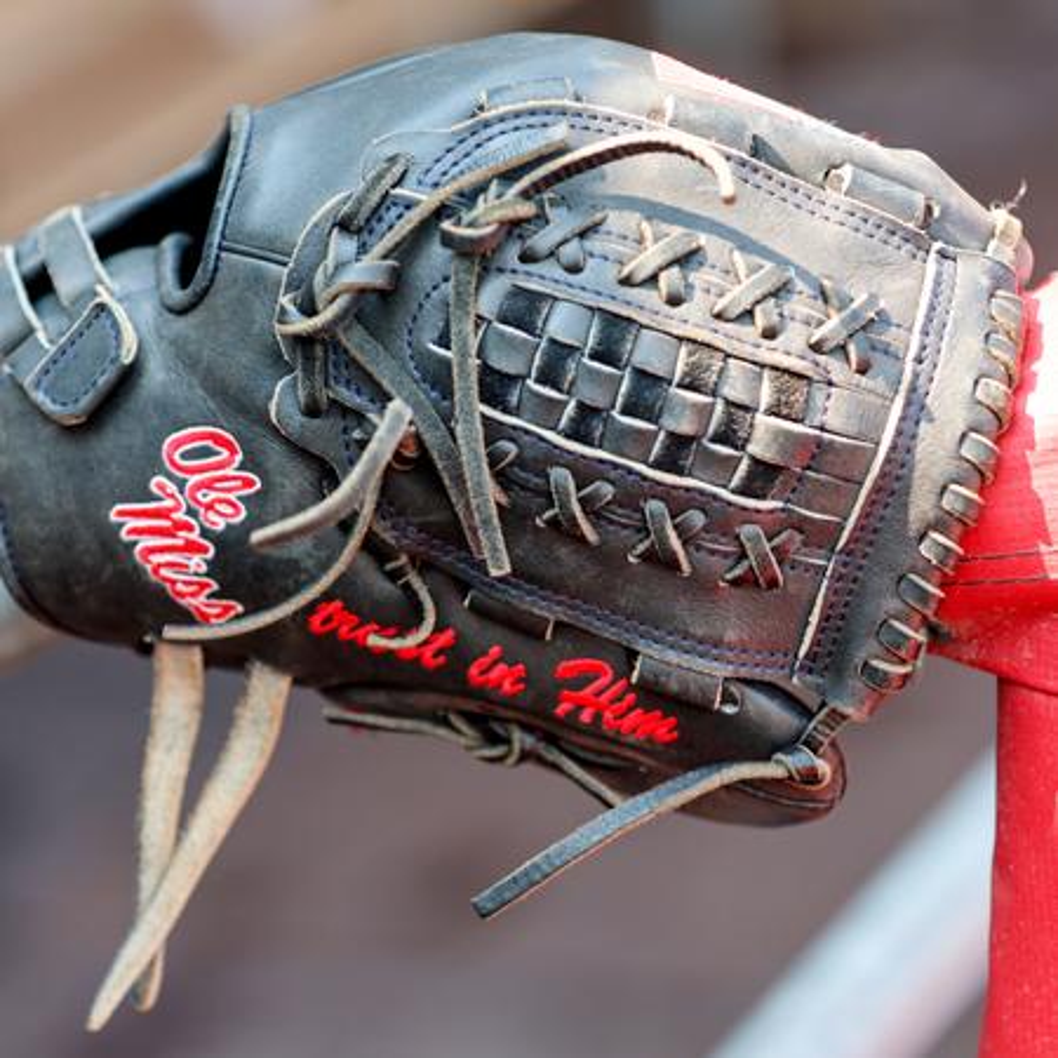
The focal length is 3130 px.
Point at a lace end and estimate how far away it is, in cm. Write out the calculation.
Position in the image: (619, 828)
Edge pixels: (471, 904), (784, 758)
Apparent size = sqrt((784 - 471)^2 + (904 - 758)^2) = 345 px
Real size: about 9.5 cm
Depth = focal length * real size / apparent size = 3130 * 9.5 / 345 = 86.2 cm
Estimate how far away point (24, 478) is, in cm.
88.5
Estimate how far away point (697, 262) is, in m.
0.839
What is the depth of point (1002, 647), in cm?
86.5
